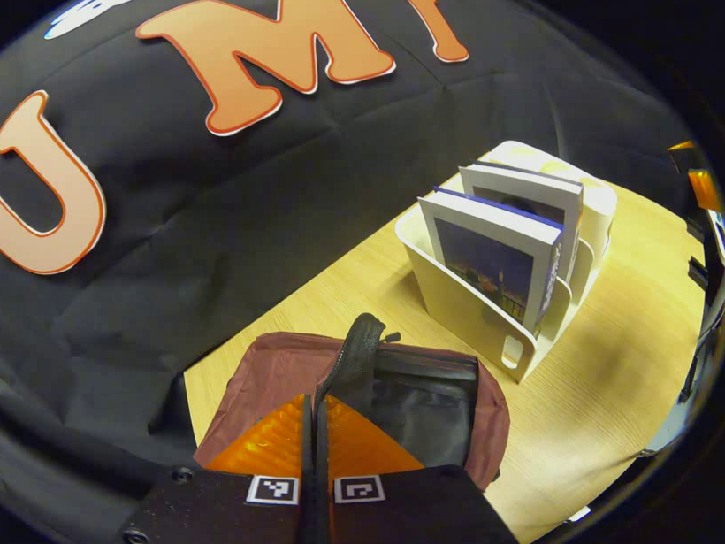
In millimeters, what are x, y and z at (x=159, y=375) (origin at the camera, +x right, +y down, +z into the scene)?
(-450, 270, 479)

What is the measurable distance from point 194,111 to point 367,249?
0.484 m

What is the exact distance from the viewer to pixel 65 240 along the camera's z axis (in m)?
0.245

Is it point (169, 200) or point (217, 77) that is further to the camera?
point (169, 200)

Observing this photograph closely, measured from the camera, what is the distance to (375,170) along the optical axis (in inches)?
21.82

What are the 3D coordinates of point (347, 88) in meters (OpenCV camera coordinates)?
(-0.004, -0.363, 0.399)

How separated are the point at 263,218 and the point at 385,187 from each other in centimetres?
28.6

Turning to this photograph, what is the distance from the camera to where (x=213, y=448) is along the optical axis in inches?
11.19

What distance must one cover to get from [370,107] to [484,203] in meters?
0.334

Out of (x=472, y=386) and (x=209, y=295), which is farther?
(x=209, y=295)

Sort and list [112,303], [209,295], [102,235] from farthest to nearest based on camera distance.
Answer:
[209,295] → [112,303] → [102,235]

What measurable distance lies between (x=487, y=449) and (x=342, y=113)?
1.996 feet

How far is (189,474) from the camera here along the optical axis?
0.051m

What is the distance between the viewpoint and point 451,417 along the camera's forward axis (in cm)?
32.3

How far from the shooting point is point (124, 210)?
0.968 ft

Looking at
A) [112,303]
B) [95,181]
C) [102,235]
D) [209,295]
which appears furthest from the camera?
[209,295]

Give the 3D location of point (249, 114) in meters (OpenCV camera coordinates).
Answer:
(-0.151, -0.271, 0.335)

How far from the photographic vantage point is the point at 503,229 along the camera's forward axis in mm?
244

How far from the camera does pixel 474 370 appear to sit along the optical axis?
32.6 cm

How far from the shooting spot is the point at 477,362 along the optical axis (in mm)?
326

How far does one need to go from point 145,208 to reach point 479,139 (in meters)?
0.854

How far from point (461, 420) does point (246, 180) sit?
51.3 centimetres
